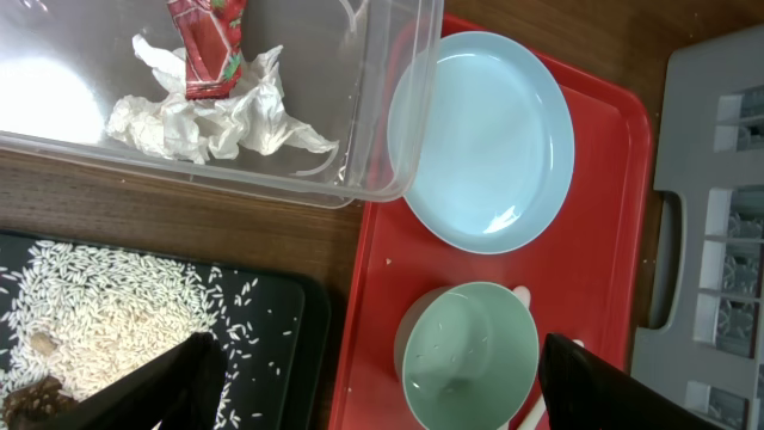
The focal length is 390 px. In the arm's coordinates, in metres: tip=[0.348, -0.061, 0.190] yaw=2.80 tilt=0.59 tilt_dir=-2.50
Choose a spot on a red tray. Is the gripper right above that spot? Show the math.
Red tray: pixel (574, 266)
Going straight down, the gripper lands at: (285, 268)
Gap right in the image ≈ 0.280 m
Gap up in the image ≈ -0.006 m
Image right, in the arm's axes = (cos(yaw), sin(yaw)) = (cos(2.80), sin(2.80)) = (-0.942, 0.335)
Image up, in the arm's axes = (-sin(yaw), cos(yaw)) = (-0.335, -0.942)
Move = gap right * image right + gap up * image up = 0.280 * (-0.942, 0.335) + (-0.006) * (-0.335, -0.942) = (-0.262, 0.099) m
Goal = tip + move = (0.348, -0.061) + (-0.262, 0.099) = (0.086, 0.038) m
Length of the move = sqrt((-0.262)^2 + 0.099^2) = 0.280 m
Lined up (within 0.02 m)? 0.280 >= 0.02, so no
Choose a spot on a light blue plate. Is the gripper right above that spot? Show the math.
Light blue plate: pixel (486, 192)
Going straight down, the gripper lands at: (285, 268)
Gap right in the image ≈ 0.171 m
Gap up in the image ≈ 0.062 m
Image right, in the arm's axes = (cos(yaw), sin(yaw)) = (cos(2.80), sin(2.80)) = (-0.942, 0.335)
Image up, in the arm's axes = (-sin(yaw), cos(yaw)) = (-0.335, -0.942)
Move = gap right * image right + gap up * image up = 0.171 * (-0.942, 0.335) + 0.062 * (-0.335, -0.942) = (-0.182, -0.001) m
Goal = tip + move = (0.348, -0.061) + (-0.182, -0.001) = (0.166, -0.062) m
Length of the move = sqrt((-0.182)^2 + (-0.001)^2) = 0.182 m
Lined up (within 0.02 m)? 0.182 >= 0.02, so no
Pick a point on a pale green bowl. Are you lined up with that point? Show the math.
Pale green bowl: pixel (468, 358)
Going straight down, the gripper lands at: (285, 268)
Gap right in the image ≈ 0.156 m
Gap up in the image ≈ -0.083 m
Image right, in the arm's axes = (cos(yaw), sin(yaw)) = (cos(2.80), sin(2.80)) = (-0.942, 0.335)
Image up, in the arm's axes = (-sin(yaw), cos(yaw)) = (-0.335, -0.942)
Move = gap right * image right + gap up * image up = 0.156 * (-0.942, 0.335) + (-0.083) * (-0.335, -0.942) = (-0.119, 0.130) m
Goal = tip + move = (0.348, -0.061) + (-0.119, 0.130) = (0.229, 0.069) m
Length of the move = sqrt((-0.119)^2 + 0.130^2) = 0.176 m
Lined up (within 0.02 m)? 0.176 >= 0.02, so no
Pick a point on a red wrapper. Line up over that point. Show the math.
Red wrapper: pixel (208, 19)
Going straight down, the gripper lands at: (285, 268)
Gap right in the image ≈ -0.053 m
Gap up in the image ≈ 0.152 m
Image right, in the arm's axes = (cos(yaw), sin(yaw)) = (cos(2.80), sin(2.80)) = (-0.942, 0.335)
Image up, in the arm's axes = (-sin(yaw), cos(yaw)) = (-0.335, -0.942)
Move = gap right * image right + gap up * image up = -0.053 * (-0.942, 0.335) + 0.152 * (-0.335, -0.942) = (-0.001, -0.161) m
Goal = tip + move = (0.348, -0.061) + (-0.001, -0.161) = (0.347, -0.222) m
Length of the move = sqrt((-0.001)^2 + (-0.161)^2) = 0.161 m
Lined up already (within 0.02 m)? 0.161 >= 0.02, so no
